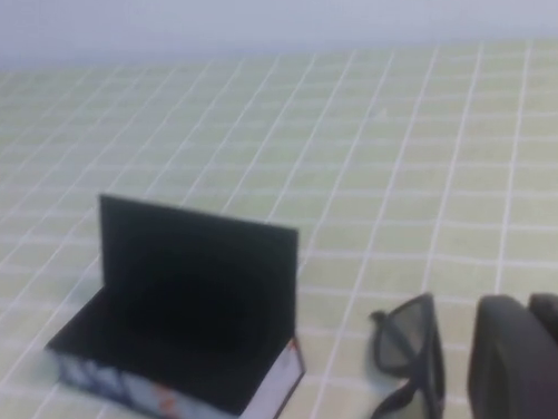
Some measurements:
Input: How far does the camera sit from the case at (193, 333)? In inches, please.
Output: Its depth is about 17.6 inches.
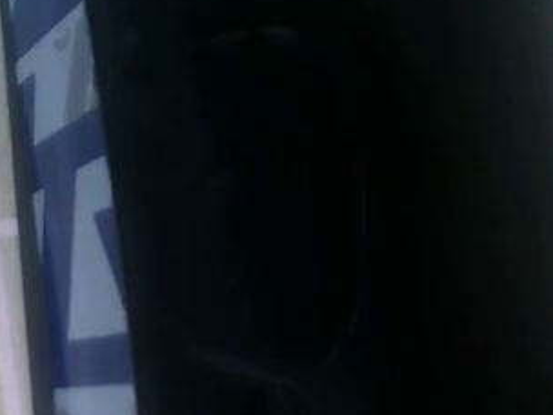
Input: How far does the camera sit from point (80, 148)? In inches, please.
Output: Its depth is about 6.6 inches.
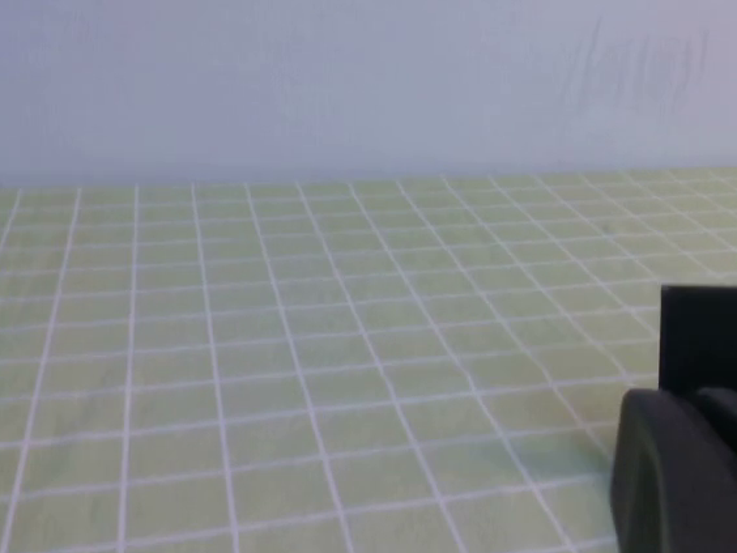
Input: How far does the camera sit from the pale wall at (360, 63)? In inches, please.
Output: Its depth is about 29.8 inches.
